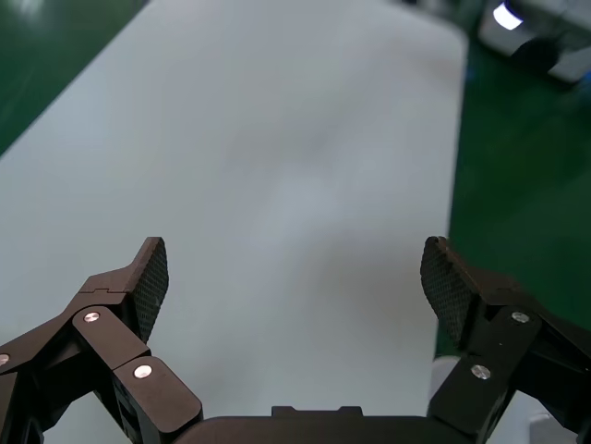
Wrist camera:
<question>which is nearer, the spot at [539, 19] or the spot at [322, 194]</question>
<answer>spot at [322, 194]</answer>
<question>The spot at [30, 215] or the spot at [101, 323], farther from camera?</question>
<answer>spot at [30, 215]</answer>
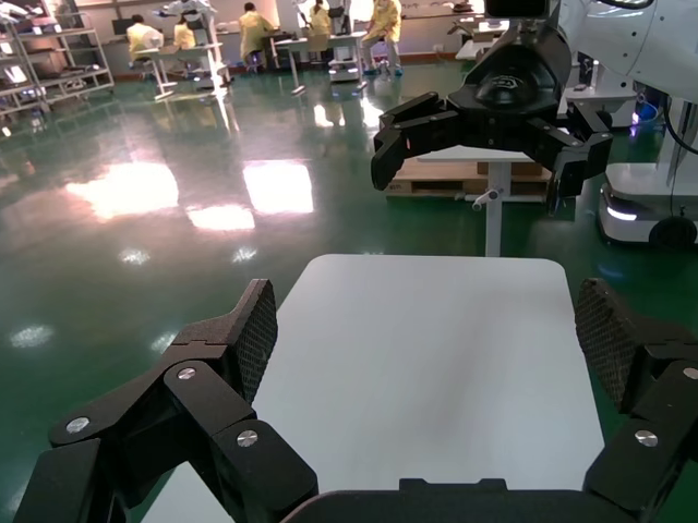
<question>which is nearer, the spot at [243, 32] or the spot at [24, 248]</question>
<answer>spot at [24, 248]</answer>
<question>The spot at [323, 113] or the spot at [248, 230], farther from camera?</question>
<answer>spot at [323, 113]</answer>
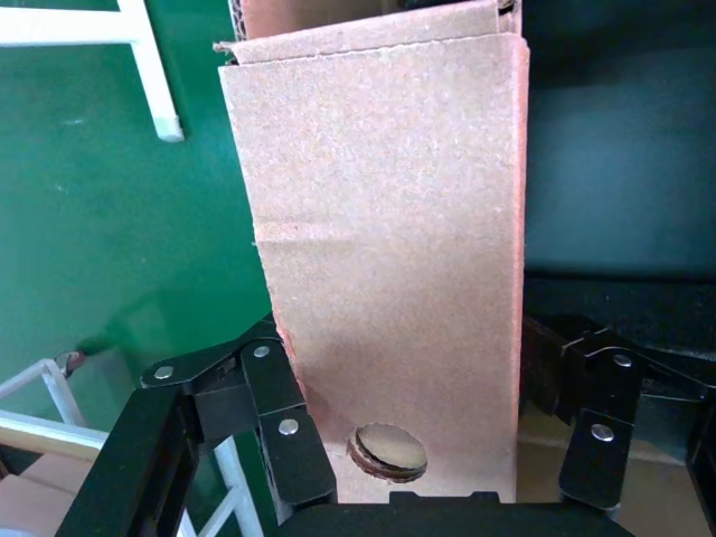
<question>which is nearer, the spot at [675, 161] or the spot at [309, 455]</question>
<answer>spot at [309, 455]</answer>
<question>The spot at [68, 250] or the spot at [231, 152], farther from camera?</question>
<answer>spot at [68, 250]</answer>
